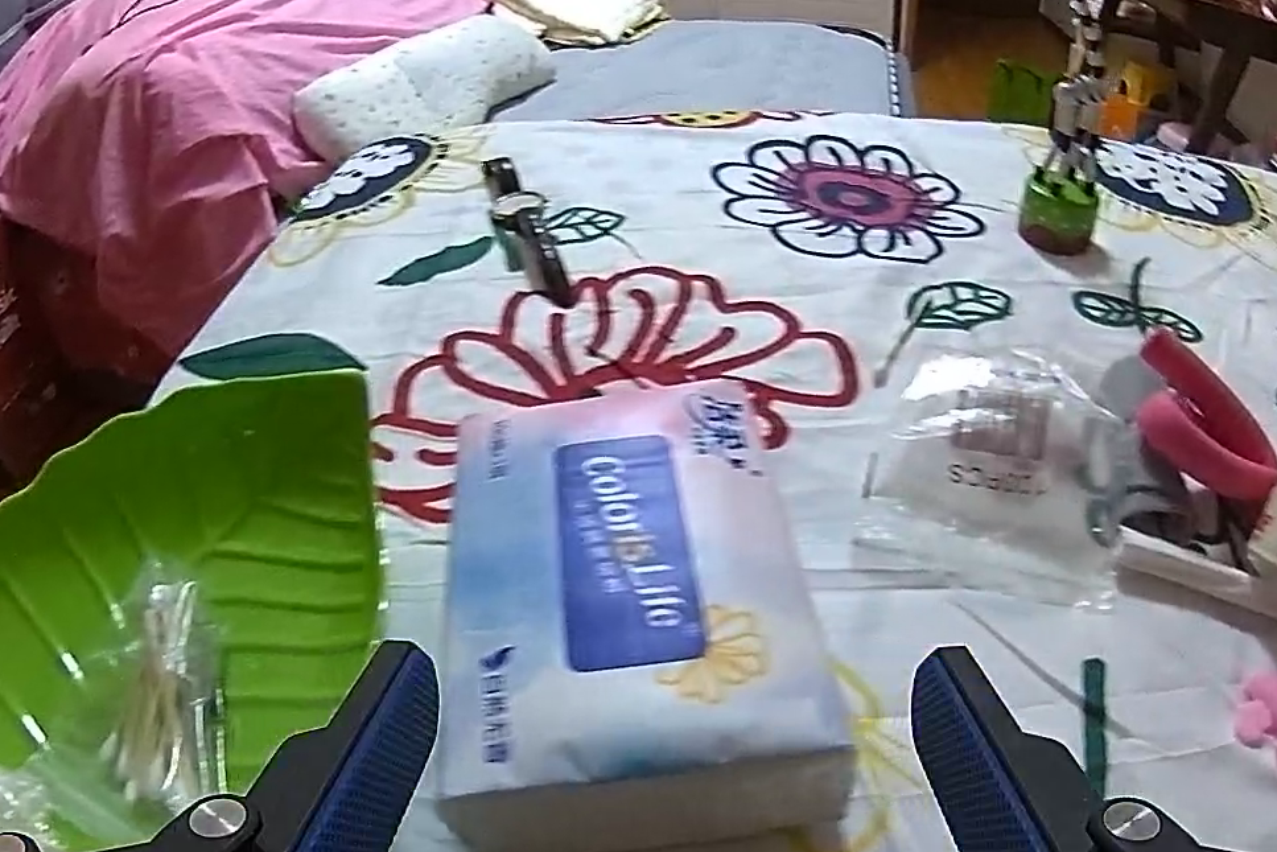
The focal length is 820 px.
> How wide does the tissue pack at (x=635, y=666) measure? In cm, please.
about 8.6cm
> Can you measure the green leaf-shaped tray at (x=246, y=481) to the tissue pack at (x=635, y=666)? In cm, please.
about 18.0cm
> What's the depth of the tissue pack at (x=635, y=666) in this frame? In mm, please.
about 170mm
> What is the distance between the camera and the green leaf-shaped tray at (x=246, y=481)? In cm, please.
about 26.8cm
